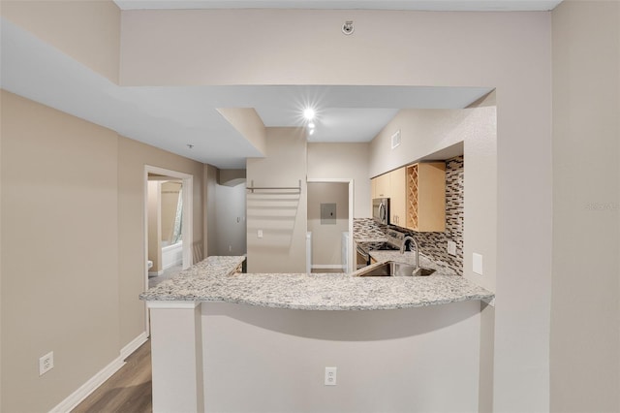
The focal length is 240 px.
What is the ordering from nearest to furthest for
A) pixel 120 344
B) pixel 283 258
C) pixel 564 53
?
1. pixel 564 53
2. pixel 120 344
3. pixel 283 258

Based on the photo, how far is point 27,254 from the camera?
64.8 inches

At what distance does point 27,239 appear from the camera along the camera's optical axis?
1647 mm

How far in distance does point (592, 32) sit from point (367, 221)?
12.2 ft

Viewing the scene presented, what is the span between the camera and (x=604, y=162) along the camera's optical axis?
3.75 ft

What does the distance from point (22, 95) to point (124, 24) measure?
87 centimetres

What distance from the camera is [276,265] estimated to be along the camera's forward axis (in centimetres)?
389

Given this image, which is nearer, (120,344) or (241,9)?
(241,9)

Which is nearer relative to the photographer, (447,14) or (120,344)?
(447,14)

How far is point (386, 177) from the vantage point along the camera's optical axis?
11.6 feet

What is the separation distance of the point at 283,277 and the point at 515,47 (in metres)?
2.03

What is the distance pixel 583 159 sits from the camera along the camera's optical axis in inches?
49.2

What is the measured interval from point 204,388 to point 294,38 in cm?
223

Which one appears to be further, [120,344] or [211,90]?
[120,344]

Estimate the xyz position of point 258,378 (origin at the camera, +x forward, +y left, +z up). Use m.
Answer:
(1.58, 0.34, -1.12)

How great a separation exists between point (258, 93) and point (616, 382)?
2.30 m

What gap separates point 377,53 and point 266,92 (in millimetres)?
679

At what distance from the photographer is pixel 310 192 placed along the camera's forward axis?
6.35m

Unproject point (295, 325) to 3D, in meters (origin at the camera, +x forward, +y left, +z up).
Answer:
(1.58, 0.09, -0.76)

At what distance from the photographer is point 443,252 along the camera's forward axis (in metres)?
2.63

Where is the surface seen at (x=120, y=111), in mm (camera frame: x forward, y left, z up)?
(1820, 1411, 711)

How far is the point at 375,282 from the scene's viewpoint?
1653 mm

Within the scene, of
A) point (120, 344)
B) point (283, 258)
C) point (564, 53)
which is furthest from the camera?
point (283, 258)
